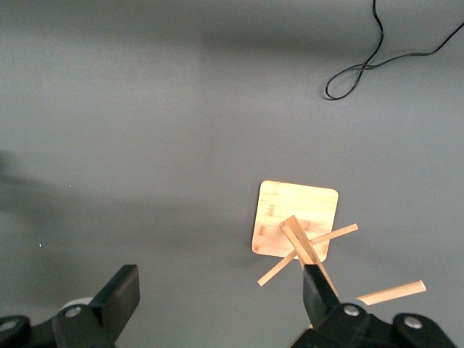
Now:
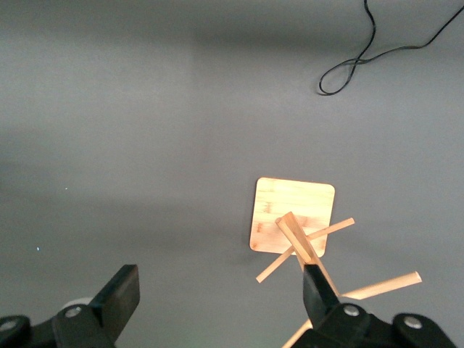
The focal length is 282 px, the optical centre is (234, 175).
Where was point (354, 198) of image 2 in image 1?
[358, 203]
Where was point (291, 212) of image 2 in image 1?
[293, 216]
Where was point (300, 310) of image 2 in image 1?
[301, 313]
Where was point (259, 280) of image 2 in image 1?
[261, 284]
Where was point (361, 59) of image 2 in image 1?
[368, 64]
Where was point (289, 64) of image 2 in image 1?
[296, 67]
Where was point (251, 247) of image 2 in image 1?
[253, 250]
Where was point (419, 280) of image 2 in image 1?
[423, 288]
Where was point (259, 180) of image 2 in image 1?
[262, 183]
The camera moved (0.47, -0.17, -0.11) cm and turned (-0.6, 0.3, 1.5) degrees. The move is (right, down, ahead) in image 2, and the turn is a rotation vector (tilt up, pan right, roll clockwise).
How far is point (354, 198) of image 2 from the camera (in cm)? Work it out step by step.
Match in image 1: (358, 203)
Lens distortion: small
Corrected for the turn = (358, 203) rotated by (0.6, -0.3, -1.5) degrees = (357, 197)
Disparity in x = 357 − 354 = 3 px, too small to triangulate
Depth by eye ≈ 58.9 cm
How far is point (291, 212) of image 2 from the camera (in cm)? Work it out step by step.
Match in image 1: (293, 216)
Lens distortion: small
Corrected for the turn = (293, 216) rotated by (0.6, -0.3, -1.5) degrees = (292, 211)
Disparity in x = 292 − 291 = 1 px, too small to triangulate
Depth by eye ≈ 58.3 cm
